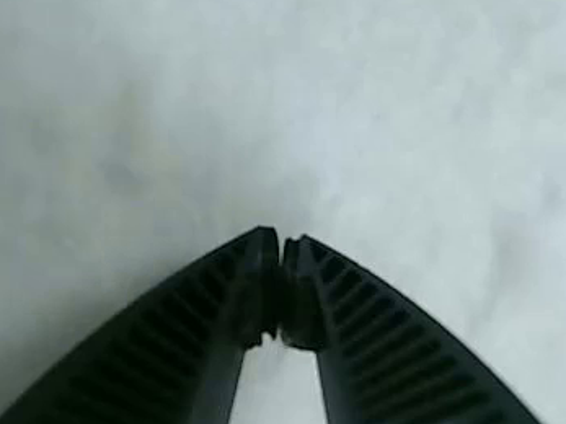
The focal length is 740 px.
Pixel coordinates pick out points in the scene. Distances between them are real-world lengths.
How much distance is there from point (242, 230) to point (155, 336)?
0.037 metres

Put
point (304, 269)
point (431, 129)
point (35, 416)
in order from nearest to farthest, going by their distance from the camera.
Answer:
point (35, 416), point (304, 269), point (431, 129)

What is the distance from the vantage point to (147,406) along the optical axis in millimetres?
92

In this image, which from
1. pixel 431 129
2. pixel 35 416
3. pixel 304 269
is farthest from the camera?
pixel 431 129

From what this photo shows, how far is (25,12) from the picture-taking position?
0.432 feet

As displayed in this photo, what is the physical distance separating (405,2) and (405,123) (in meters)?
0.023

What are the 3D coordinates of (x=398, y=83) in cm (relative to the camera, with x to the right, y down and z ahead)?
(2.2, -2.4, 13.8)

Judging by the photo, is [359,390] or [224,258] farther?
[224,258]

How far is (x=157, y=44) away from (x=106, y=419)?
0.070 meters

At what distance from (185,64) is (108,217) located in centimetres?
3.1

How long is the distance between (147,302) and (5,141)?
4.5 cm

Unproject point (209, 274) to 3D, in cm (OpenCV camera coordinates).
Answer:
(-1.1, 1.0, 11.6)

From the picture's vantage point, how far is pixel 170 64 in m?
0.134

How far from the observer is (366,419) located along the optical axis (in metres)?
0.089

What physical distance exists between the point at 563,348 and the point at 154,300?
7.9 cm

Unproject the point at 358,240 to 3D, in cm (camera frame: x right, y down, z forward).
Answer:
(1.4, 0.5, 13.7)

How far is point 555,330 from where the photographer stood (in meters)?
0.140

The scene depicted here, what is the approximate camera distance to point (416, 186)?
0.453 ft

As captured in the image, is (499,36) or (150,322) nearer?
(150,322)

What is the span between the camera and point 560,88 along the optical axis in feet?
0.460

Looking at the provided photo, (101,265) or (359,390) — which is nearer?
(359,390)

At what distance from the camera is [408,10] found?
0.452ft

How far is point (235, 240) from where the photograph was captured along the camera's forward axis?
0.124 m
